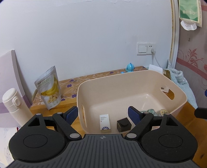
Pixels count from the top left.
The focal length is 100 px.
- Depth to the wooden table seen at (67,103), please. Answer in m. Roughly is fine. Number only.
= 0.40
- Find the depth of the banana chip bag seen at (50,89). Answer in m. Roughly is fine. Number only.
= 0.34
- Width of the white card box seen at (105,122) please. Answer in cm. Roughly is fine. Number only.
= 3
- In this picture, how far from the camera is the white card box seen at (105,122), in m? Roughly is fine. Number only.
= 0.29
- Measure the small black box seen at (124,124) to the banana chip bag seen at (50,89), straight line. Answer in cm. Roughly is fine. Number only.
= 30
